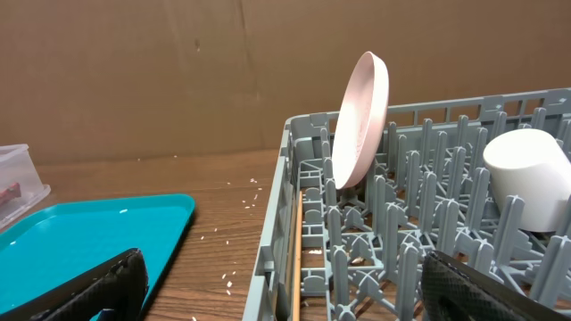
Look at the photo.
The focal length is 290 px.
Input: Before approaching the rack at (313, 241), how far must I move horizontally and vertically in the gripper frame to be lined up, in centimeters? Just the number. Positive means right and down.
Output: +3.6, +16.7
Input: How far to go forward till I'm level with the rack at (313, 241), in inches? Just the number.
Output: 8.2
